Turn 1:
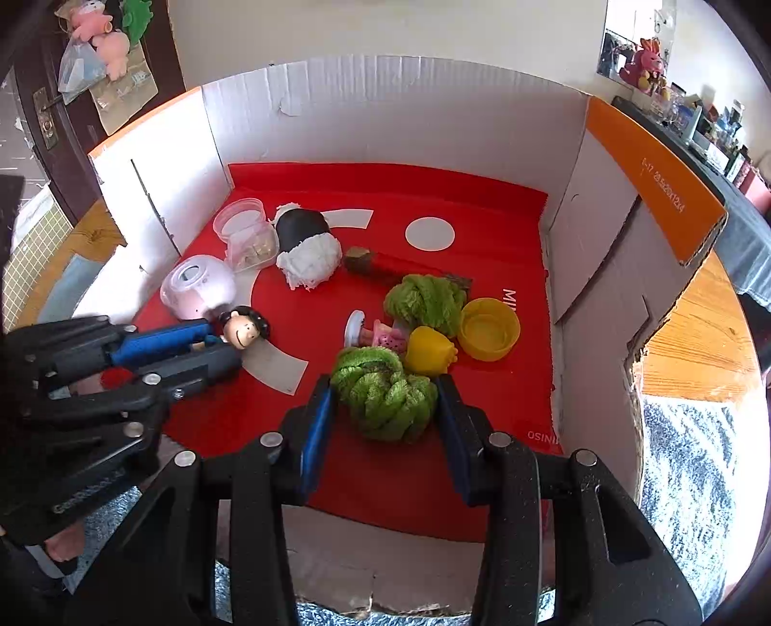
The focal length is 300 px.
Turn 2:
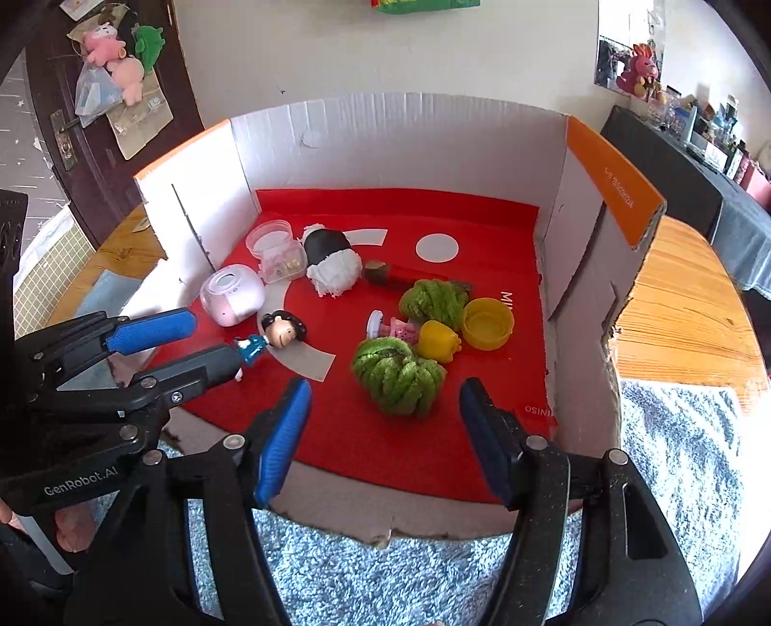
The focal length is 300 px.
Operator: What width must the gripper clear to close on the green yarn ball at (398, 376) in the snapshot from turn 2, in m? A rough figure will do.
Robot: Around 0.03m across.
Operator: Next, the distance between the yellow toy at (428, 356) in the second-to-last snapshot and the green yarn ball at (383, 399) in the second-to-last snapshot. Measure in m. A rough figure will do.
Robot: I get 0.03m.
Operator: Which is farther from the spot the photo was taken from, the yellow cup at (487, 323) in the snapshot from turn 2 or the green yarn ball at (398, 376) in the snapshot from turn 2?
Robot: The yellow cup is more distant.
